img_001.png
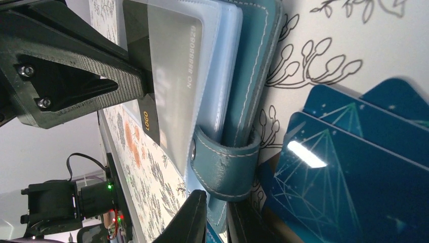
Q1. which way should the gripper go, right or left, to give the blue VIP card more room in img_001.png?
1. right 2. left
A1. 2

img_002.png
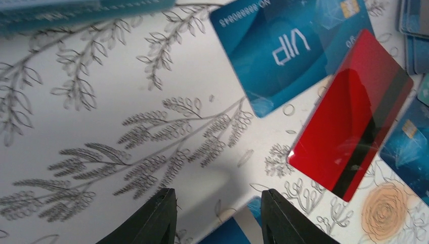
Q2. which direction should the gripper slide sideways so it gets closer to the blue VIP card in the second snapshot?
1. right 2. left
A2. 1

